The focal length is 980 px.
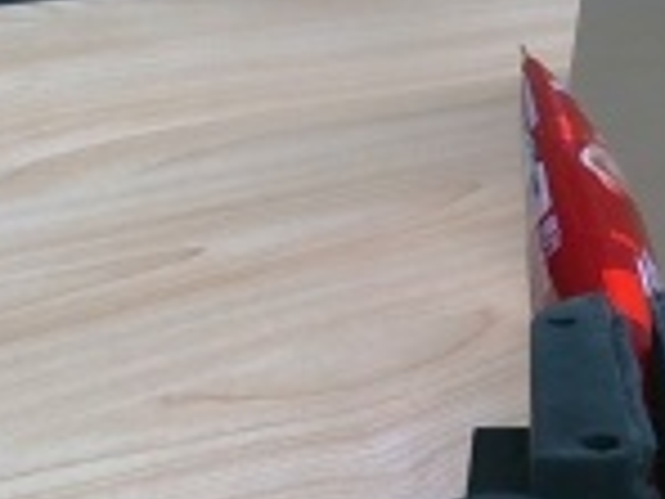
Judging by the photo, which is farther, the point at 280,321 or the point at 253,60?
the point at 253,60

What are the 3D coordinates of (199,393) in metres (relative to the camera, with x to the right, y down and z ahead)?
(-0.035, 0.040, 0.277)

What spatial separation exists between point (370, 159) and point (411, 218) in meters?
0.035

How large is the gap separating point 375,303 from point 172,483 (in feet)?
0.273

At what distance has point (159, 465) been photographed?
25.9 cm

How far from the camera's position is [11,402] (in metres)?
0.278

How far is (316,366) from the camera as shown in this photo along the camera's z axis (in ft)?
0.930

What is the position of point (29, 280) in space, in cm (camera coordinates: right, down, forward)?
(-8.7, 1.0, 31.3)

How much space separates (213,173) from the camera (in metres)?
0.354

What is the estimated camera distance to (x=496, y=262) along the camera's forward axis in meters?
0.317

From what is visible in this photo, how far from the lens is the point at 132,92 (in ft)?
1.287

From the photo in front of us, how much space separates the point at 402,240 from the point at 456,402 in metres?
0.071

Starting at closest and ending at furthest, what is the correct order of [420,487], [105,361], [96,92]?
[420,487] < [105,361] < [96,92]

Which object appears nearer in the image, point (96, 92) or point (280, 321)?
point (280, 321)

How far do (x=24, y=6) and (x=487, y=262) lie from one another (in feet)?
0.771

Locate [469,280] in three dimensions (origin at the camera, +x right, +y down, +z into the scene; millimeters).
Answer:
(44, 10, 310)

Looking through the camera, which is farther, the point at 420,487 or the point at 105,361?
the point at 105,361

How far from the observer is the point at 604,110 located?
24.0cm

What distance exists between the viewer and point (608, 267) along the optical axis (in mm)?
121

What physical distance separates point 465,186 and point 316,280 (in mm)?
71

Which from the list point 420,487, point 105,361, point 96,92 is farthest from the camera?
point 96,92

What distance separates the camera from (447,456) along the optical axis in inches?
10.11
